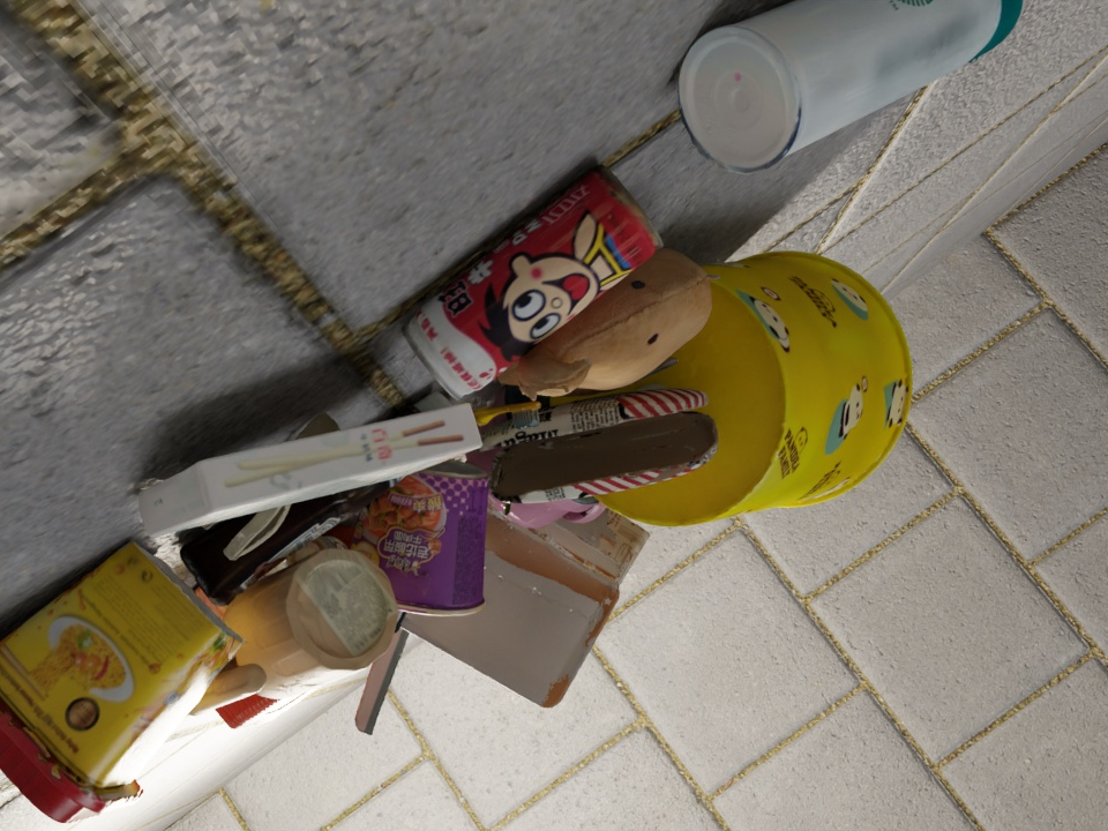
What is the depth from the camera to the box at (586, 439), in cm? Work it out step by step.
Edges: (490, 470), (714, 427)
Actual span parallel to the image plane: about 15.4 cm
Span in the image = sqrt((714 - 490)^2 + (470 - 427)^2) = 228 px
Focal length: about 1060 px
Depth = focal length * actual span / span in the image = 1060 * 15.4 / 228 = 71.6 cm
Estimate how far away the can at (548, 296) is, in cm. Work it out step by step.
Edges: (426, 367), (635, 201)
Actual span parallel to the image plane: about 13.8 cm
Span in the image = sqrt((635 - 426)^2 + (367 - 201)^2) = 267 px
Depth = focal length * actual span / span in the image = 1060 * 13.8 / 267 = 54.8 cm
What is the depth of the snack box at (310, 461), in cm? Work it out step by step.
Edges: (139, 508), (478, 426)
Actual span parallel to the image plane: about 17.8 cm
Span in the image = sqrt((478 - 139)^2 + (508 - 426)^2) = 349 px
Depth = focal length * actual span / span in the image = 1060 * 17.8 / 349 = 54.1 cm
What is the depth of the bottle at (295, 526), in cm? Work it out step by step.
Edges: (202, 593), (430, 389)
Actual span parallel to the image plane: about 19.7 cm
Span in the image = sqrt((430 - 202)^2 + (593 - 389)^2) = 306 px
Depth = focal length * actual span / span in the image = 1060 * 19.7 / 306 = 68.2 cm
